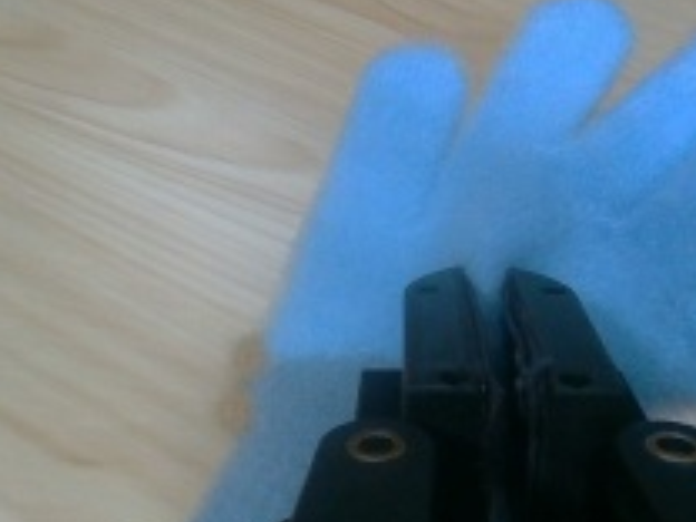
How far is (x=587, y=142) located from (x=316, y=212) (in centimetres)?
7.3

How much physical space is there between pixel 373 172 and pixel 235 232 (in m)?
0.04

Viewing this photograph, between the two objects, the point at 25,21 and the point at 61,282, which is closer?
the point at 61,282

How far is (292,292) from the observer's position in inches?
7.21

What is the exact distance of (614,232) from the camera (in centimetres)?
17.4

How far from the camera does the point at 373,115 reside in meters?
0.20

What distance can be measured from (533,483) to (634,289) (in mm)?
106

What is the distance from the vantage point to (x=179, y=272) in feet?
0.62

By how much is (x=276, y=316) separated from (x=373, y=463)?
0.11 m

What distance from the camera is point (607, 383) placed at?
0.251 ft

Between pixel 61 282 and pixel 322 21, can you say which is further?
pixel 322 21

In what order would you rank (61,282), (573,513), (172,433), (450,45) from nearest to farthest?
1. (573,513)
2. (172,433)
3. (61,282)
4. (450,45)

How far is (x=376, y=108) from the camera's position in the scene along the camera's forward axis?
0.675 feet

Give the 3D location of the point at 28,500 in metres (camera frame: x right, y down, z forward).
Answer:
(-0.071, 0.054, 0.166)

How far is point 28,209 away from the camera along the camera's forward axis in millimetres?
202

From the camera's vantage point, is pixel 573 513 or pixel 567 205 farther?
pixel 567 205

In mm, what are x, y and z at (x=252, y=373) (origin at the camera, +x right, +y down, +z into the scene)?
(-22, 27, 175)

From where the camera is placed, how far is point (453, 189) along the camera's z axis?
184 millimetres

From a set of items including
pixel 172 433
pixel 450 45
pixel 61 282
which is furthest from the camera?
pixel 450 45

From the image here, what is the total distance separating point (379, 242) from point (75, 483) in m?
0.09

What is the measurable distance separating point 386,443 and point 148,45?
18.4 cm

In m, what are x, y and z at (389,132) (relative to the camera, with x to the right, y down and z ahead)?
(0.012, -0.035, 0.200)

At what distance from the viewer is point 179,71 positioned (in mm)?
219
